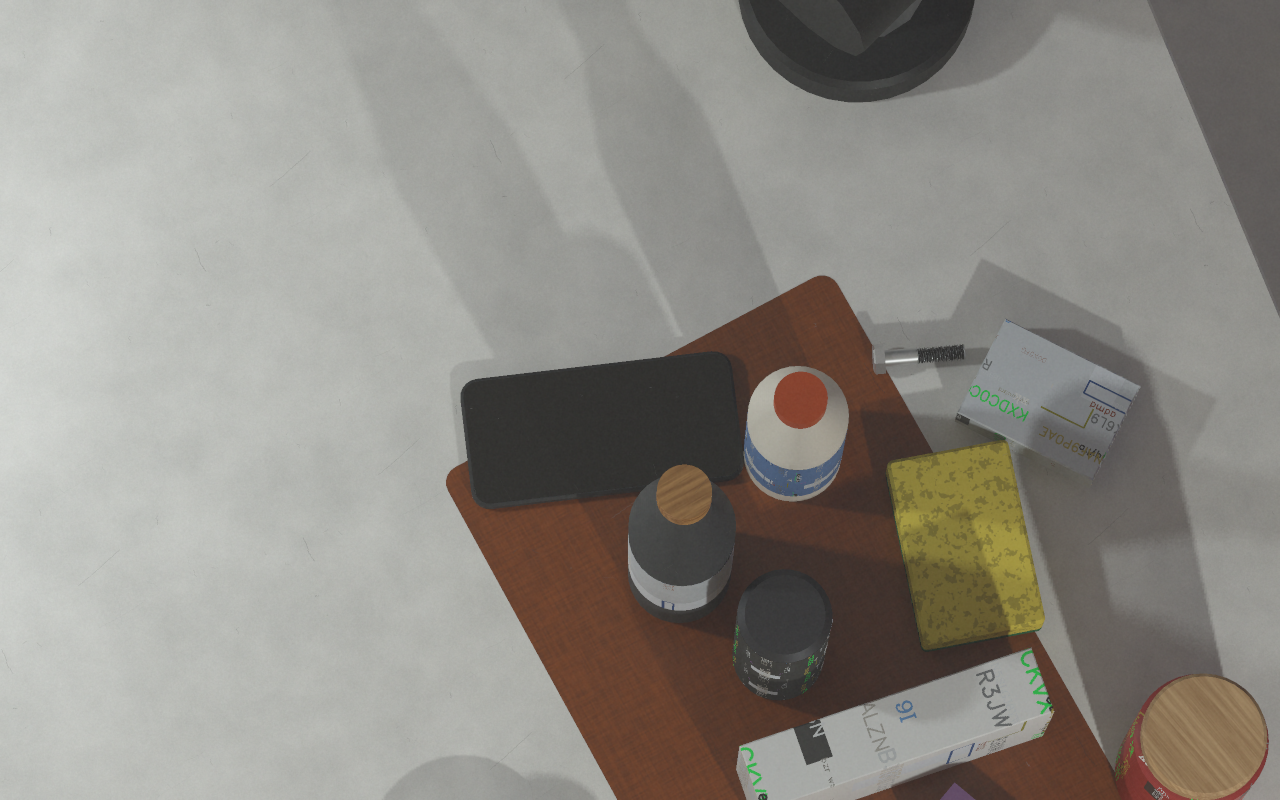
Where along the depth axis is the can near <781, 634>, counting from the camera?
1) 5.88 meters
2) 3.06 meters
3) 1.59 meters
2) 3.06 meters
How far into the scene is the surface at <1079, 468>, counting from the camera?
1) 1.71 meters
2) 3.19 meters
2) 3.19 meters
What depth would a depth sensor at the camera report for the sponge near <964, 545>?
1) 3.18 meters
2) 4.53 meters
1) 3.18 meters
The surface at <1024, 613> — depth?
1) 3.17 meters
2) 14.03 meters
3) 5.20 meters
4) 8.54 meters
1) 3.17 meters
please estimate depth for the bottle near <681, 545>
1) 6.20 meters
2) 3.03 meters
2) 3.03 meters
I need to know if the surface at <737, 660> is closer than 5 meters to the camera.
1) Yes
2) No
1) Yes
